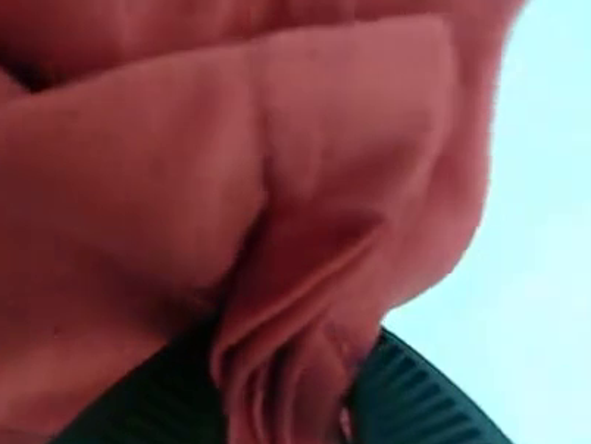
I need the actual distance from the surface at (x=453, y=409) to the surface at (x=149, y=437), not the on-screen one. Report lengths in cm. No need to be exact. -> ~4 centimetres.
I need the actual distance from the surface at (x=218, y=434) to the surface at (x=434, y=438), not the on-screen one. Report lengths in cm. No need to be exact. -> ~3 centimetres.
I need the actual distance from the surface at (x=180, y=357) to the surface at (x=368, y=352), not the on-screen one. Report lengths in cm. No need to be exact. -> ~3 centimetres.
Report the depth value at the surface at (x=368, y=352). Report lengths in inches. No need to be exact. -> ~4 inches.
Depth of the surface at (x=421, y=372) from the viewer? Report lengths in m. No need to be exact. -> ~0.11 metres.
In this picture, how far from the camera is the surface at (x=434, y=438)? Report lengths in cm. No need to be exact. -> ~9 centimetres.
